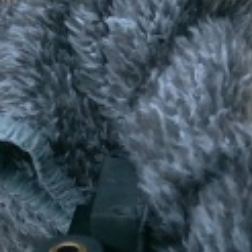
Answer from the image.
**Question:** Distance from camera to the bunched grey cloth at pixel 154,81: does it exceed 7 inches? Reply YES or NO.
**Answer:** NO

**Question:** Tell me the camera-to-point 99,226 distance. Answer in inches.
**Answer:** approximately 2.9 inches

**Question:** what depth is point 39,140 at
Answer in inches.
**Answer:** approximately 3.5 inches

